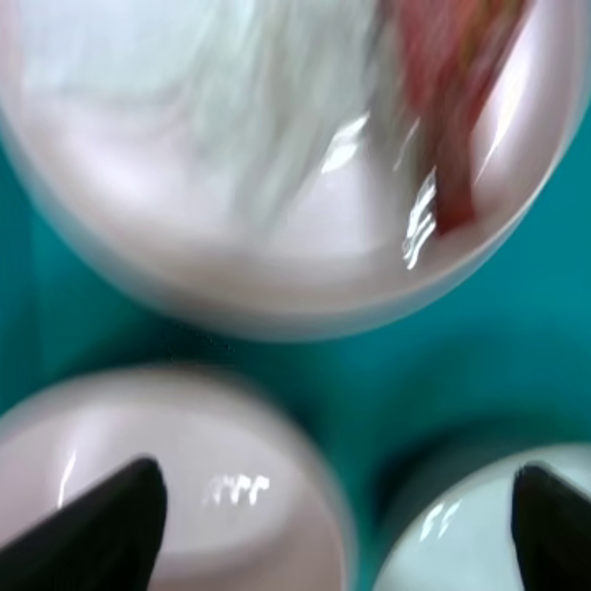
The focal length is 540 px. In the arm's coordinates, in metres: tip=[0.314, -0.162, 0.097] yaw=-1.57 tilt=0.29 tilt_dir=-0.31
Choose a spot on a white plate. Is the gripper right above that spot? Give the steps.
White plate: pixel (312, 284)
Spot straight below the gripper: (313, 336)
Error right in the picture ≈ -0.001 m
Error up in the picture ≈ 0.021 m
Picture right, in the arm's axes = (cos(yaw), sin(yaw)) = (cos(-1.57), sin(-1.57)) = (0.001, -1.000)
Picture up, in the arm's axes = (-sin(yaw), cos(yaw)) = (1.000, 0.001)
Move = error right × picture right + error up × picture up = -0.001 × (0.001, -1.000) + 0.021 × (1.000, 0.001) = (0.021, 0.001) m
New position = tip + move = (0.314, -0.162) + (0.021, 0.001) = (0.335, -0.161) m
Distance to move = √(0.021² + 0.001²) = 0.021 m
Lined up (within 0.02 m)? 0.021 ≥ 0.02, so no
